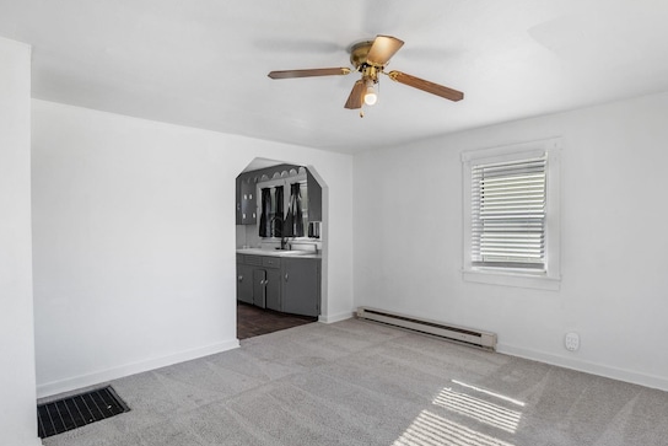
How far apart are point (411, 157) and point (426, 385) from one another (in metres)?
2.67

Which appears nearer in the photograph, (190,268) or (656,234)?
(656,234)

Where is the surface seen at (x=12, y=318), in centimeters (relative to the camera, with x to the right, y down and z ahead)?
(-172, 52, 217)

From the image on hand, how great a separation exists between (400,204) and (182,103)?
8.96ft

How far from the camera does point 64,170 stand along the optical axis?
3239 mm

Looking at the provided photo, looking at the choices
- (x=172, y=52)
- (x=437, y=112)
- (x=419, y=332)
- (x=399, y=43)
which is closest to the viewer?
(x=399, y=43)

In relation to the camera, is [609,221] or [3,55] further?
[609,221]

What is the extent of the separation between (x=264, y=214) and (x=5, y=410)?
532 centimetres

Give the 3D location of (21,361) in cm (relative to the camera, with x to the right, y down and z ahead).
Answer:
(-169, 75, 218)

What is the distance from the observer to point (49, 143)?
3.19m

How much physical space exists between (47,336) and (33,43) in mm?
2144

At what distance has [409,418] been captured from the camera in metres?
2.59

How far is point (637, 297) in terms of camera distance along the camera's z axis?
3.07 metres

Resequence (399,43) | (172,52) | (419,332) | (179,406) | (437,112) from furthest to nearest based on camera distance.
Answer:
(419,332), (437,112), (179,406), (172,52), (399,43)

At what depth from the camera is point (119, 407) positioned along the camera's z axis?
286 cm

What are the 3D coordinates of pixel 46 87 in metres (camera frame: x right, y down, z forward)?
(-2.04, -0.96, 2.91)

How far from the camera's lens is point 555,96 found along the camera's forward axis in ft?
9.98

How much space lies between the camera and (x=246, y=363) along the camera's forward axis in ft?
12.2

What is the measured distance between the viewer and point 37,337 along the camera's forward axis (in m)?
3.10

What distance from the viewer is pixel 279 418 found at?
262cm

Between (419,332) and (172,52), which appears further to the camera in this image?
(419,332)

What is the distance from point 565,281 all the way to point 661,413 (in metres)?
1.20

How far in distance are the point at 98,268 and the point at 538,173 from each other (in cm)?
404
